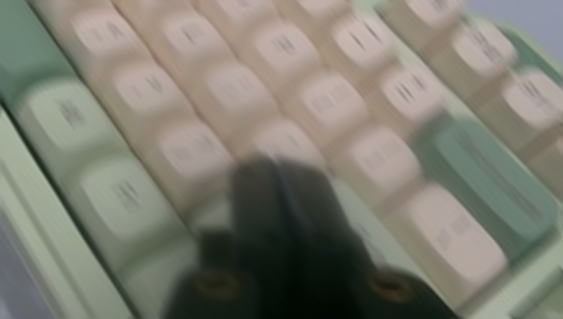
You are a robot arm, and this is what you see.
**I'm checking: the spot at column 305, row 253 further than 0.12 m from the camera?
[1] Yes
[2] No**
2

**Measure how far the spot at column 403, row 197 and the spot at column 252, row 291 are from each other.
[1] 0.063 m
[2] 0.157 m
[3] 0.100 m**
1

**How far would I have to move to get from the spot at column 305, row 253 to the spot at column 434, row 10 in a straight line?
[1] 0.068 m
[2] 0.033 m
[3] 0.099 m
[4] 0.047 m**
3

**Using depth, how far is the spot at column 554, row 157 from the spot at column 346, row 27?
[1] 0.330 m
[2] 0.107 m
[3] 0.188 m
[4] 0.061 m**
4

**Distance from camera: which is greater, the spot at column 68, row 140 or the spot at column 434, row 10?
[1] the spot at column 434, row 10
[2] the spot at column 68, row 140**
1

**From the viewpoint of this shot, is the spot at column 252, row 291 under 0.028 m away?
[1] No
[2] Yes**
1

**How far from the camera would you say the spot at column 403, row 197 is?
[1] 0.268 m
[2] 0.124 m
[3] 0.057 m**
2

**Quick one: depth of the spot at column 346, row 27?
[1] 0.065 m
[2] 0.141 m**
2

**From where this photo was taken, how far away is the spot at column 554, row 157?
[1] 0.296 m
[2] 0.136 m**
2

